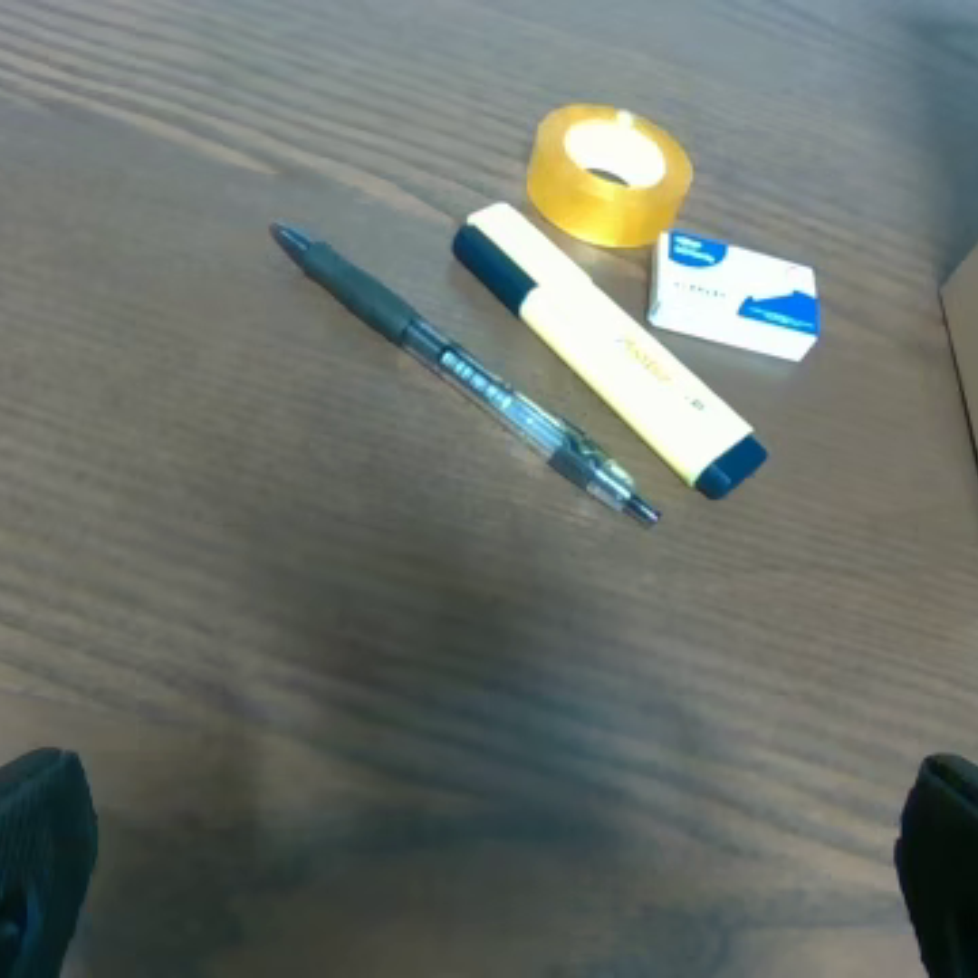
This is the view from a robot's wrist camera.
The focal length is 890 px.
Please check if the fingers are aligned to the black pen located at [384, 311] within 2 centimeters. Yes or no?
No
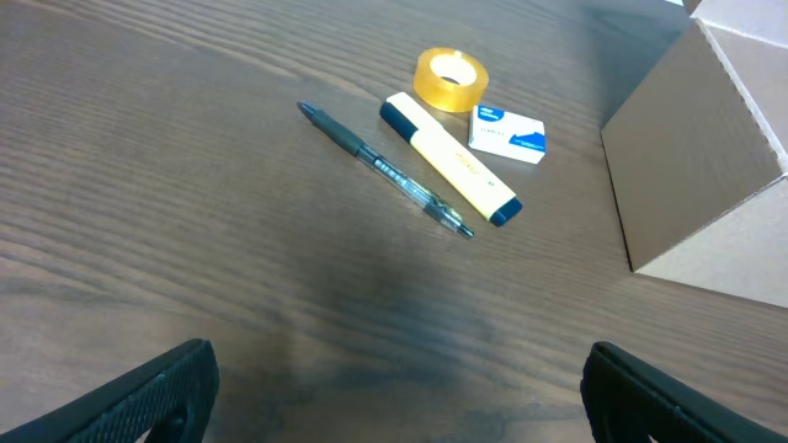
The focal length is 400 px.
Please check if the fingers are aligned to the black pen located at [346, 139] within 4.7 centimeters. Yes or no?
Yes
